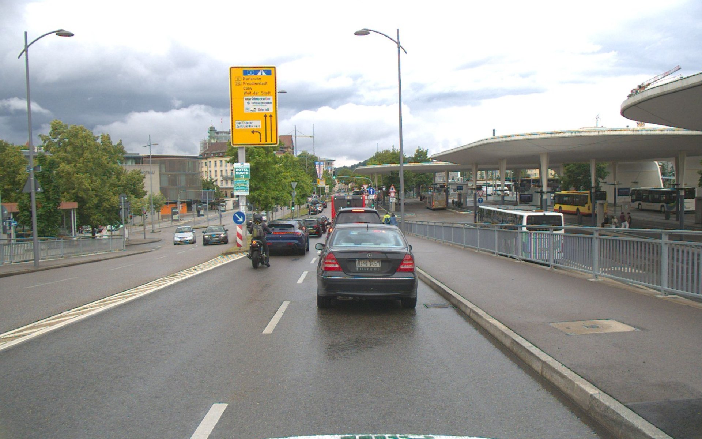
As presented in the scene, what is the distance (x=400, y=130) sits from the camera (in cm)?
2382

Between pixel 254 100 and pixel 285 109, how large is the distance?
1.61 metres

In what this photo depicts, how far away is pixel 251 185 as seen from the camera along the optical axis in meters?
39.4

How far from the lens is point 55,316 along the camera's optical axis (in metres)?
9.54

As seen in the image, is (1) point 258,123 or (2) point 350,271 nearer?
(2) point 350,271

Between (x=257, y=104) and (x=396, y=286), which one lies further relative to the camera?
(x=257, y=104)

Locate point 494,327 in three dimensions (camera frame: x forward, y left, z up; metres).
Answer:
(7.86, -1.83, -1.42)

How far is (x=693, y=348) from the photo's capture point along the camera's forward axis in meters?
5.86

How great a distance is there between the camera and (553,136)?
121 ft

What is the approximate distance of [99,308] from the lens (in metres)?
10.0

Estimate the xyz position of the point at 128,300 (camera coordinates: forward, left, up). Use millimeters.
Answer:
(10818, 4177, -1471)

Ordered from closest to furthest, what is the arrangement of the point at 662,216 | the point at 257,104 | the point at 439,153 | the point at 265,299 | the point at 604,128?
1. the point at 265,299
2. the point at 257,104
3. the point at 604,128
4. the point at 439,153
5. the point at 662,216

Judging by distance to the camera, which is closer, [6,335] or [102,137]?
[6,335]

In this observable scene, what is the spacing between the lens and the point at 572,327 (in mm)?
7223

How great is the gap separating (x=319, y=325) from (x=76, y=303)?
546 centimetres

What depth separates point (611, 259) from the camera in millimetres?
11156

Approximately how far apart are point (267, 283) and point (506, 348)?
7435mm

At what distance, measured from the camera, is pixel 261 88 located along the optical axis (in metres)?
28.9

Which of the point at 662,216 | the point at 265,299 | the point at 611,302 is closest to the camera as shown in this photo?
the point at 611,302

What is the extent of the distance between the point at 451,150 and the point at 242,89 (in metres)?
29.1

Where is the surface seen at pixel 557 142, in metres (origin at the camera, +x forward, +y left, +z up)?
(38.19, -12.95, 4.52)

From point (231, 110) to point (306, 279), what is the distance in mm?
16340

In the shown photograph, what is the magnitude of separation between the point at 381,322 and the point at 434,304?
6.43ft
